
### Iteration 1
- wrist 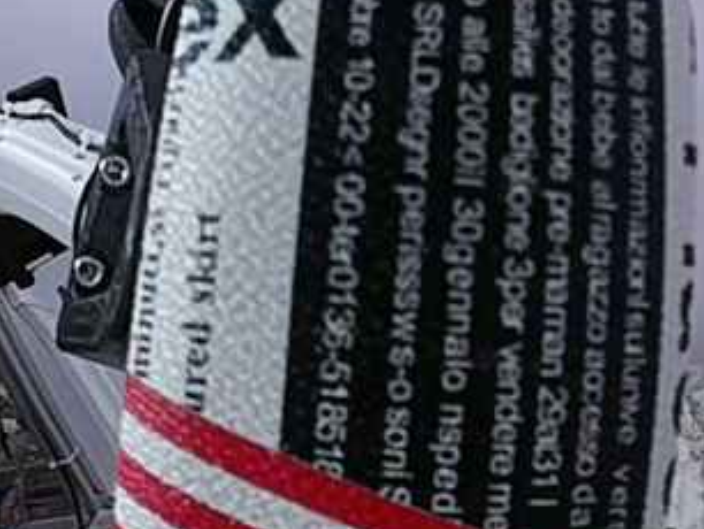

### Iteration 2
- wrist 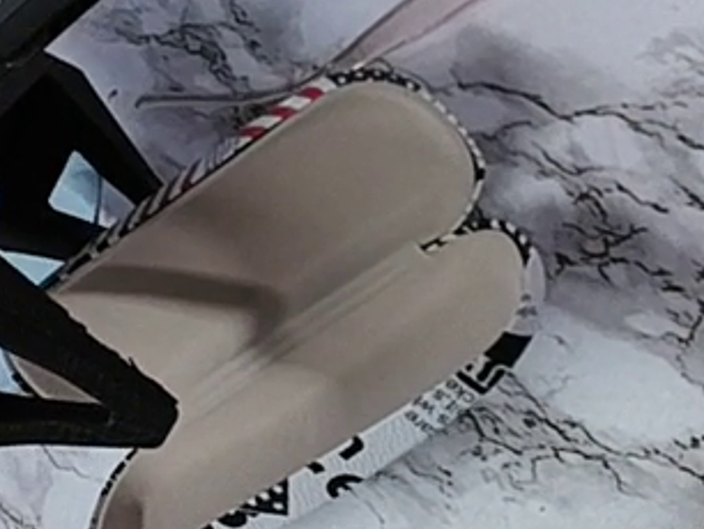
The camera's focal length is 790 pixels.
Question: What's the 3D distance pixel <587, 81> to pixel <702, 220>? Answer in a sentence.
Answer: It's about 5.2 centimetres.

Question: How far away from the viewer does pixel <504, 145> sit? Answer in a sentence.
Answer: The camera is 22.5 centimetres from pixel <504, 145>.

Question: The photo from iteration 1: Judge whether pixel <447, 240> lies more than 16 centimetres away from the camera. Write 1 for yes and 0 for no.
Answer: 0

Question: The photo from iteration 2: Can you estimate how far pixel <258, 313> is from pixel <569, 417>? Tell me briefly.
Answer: Looks like 8.9 centimetres.

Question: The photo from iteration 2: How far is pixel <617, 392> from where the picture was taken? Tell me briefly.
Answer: Close to 20.0 centimetres.

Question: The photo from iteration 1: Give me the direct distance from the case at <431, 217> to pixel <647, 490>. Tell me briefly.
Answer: Roughly 3.3 centimetres in a straight line.

